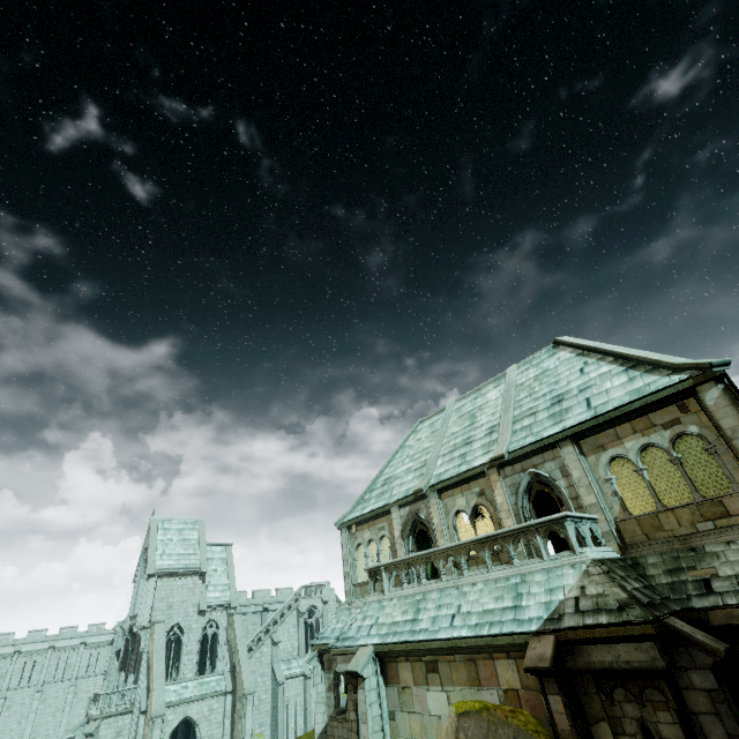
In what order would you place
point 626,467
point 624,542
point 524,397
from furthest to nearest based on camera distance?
1. point 626,467
2. point 524,397
3. point 624,542

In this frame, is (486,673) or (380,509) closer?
(486,673)

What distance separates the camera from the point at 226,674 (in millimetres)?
34094

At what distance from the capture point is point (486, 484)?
15.4 metres

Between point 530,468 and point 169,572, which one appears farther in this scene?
point 169,572

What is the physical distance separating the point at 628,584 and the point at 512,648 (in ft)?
11.2

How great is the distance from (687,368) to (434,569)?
19279mm

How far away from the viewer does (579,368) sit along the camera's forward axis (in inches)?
624

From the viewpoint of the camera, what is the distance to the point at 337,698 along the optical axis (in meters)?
17.2

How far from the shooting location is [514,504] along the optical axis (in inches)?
558

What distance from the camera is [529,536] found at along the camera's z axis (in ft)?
37.0

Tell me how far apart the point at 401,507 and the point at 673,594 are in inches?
437

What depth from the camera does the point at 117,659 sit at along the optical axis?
37.7 m

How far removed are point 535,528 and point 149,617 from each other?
1459 inches

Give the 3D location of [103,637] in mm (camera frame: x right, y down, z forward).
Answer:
(-40563, 40915, 56312)

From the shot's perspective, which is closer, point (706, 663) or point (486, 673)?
point (706, 663)

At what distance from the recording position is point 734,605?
27.7ft

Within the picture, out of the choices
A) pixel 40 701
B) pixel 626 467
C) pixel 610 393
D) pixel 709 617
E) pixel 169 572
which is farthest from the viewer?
pixel 40 701

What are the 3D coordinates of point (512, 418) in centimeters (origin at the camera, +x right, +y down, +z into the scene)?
(639, 220, 1655)

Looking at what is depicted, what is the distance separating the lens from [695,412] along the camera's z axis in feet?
35.8

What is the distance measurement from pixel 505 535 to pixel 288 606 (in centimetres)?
4070

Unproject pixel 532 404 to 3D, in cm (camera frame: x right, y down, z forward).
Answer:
(724, 156, 1638)

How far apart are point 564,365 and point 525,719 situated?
13.1 m
